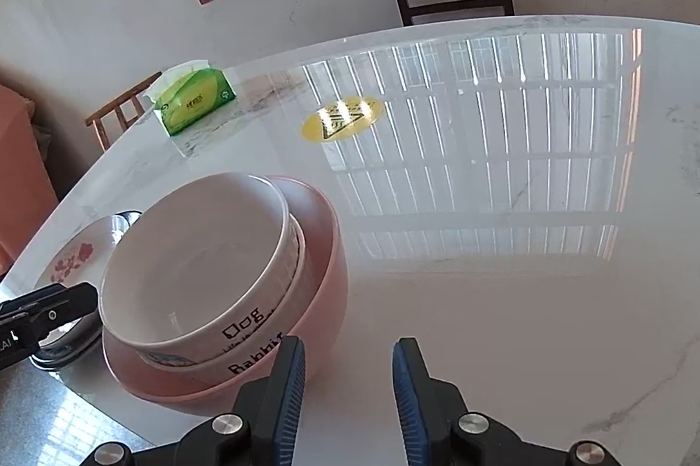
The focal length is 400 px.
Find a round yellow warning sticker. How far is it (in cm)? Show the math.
Position in the image: (341, 119)
Edge pixels: (301, 133), (383, 104)
Size in the image = √((383 − 301)² + (133 − 104)²) = 87 px
Actual size ≈ 9.9 cm
Distance from the camera = focal length × actual size / size in the image = 400 × 9.9 / 87 = 45.5 cm
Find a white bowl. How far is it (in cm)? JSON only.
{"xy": [205, 264], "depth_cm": 20.9}
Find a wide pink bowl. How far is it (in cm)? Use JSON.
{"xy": [320, 326], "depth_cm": 16.3}
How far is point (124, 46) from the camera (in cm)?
136.4
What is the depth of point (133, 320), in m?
0.177
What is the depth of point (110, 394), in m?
0.261
